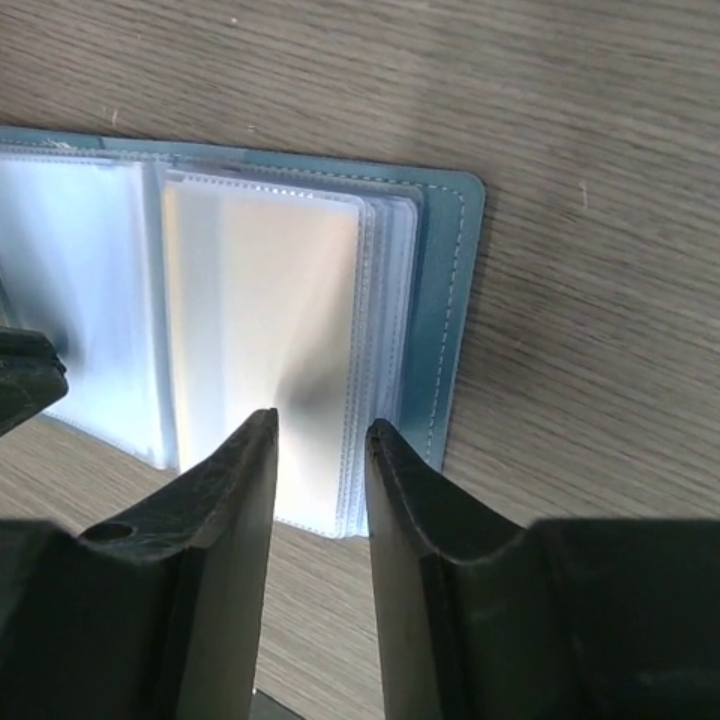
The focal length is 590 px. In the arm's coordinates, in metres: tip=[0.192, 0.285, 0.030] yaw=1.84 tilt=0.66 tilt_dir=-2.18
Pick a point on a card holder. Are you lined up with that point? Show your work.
Card holder: pixel (209, 284)
Going straight down, the gripper lands at: (328, 420)
Gap right in the picture ≈ -0.033 m
Gap up in the picture ≈ 0.033 m
Picture right, in the arm's axes = (cos(yaw), sin(yaw)) = (cos(1.84), sin(1.84)) = (-0.266, 0.964)
Picture up, in the arm's axes = (-sin(yaw), cos(yaw)) = (-0.964, -0.266)
Move = gap right × picture right + gap up × picture up = -0.033 × (-0.266, 0.964) + 0.033 × (-0.964, -0.266) = (-0.023, -0.041) m
Target = tip + move = (0.192, 0.285) + (-0.023, -0.041) = (0.169, 0.244) m
Length of the move = √((-0.023)² + (-0.041)²) = 0.047 m
Lined up (within 0.02 m)? 0.047 ≥ 0.02, so no
